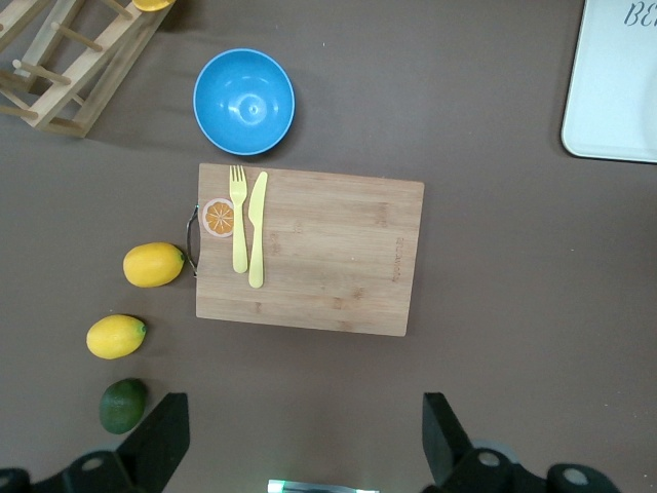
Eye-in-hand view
- the point at (106, 127) z-depth (m): 0.580
- the point at (616, 451) camera depth (m): 0.660
- camera range to the point at (601, 316) (m): 0.620
- the point at (248, 308) z-depth (m): 0.616
- camera depth of the point at (16, 189) (m): 0.598
